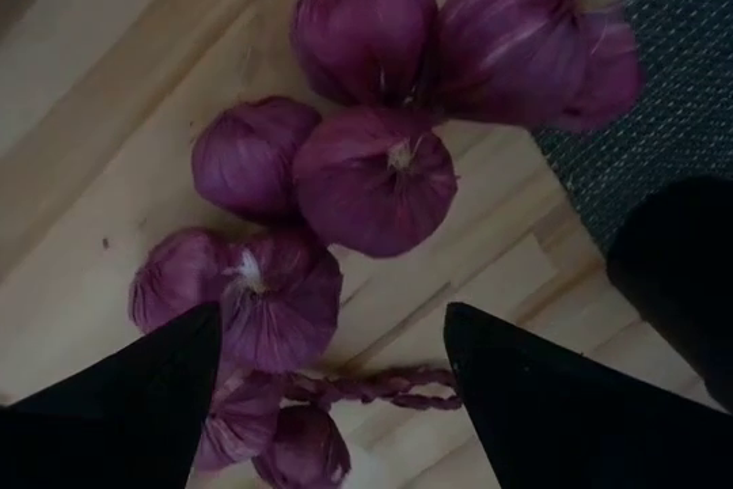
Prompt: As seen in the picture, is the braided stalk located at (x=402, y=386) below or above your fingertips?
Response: below

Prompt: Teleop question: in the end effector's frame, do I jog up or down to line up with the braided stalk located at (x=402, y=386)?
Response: down

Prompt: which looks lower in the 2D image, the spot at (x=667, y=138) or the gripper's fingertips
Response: the gripper's fingertips

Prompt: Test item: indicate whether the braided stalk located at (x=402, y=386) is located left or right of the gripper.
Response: right

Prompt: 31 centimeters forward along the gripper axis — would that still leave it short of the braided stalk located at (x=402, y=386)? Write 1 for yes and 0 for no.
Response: 0

